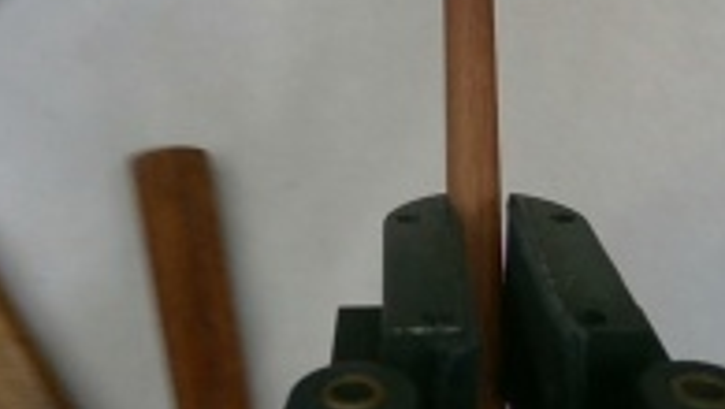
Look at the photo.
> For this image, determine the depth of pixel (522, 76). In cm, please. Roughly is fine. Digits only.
18
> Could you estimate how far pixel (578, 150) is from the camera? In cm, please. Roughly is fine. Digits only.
18
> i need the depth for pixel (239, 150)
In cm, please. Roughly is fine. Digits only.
18
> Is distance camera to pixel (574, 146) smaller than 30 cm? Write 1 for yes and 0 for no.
1
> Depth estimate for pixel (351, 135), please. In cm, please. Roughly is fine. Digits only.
18
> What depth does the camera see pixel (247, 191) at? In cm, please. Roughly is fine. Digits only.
18
